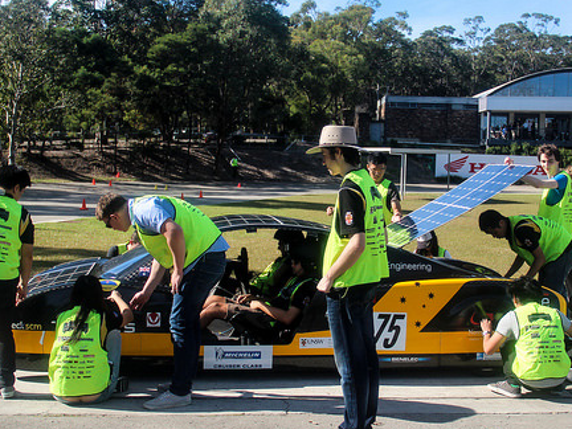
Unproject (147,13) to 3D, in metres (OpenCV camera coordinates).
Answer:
(-9.50, -13.79, 44.49)

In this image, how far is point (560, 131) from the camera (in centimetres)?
5869

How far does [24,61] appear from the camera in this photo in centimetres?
3143

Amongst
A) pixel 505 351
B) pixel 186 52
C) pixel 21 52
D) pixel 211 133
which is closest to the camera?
pixel 505 351

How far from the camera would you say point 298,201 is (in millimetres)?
27178

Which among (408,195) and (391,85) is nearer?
(408,195)

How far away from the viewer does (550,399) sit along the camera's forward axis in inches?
193

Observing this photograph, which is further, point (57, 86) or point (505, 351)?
point (57, 86)

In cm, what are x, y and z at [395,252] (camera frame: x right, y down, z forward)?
(89, 31, 513)

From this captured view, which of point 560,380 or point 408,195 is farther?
point 408,195

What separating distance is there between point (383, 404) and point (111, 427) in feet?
6.38

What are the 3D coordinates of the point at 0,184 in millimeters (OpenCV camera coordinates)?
(-2122, -220, 4802)

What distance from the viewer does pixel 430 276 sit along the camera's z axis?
518cm

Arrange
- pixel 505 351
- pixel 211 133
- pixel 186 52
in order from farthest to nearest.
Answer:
pixel 211 133
pixel 186 52
pixel 505 351

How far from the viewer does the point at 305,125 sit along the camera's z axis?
55.4m

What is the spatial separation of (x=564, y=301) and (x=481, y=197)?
1173 millimetres

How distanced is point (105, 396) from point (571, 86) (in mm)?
64261

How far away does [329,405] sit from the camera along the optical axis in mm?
4646

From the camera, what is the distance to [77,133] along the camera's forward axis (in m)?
39.9

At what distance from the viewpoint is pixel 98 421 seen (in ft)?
13.9

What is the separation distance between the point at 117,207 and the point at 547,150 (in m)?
4.38

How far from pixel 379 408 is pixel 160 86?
36498mm

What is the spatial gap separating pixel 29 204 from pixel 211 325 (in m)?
20.0
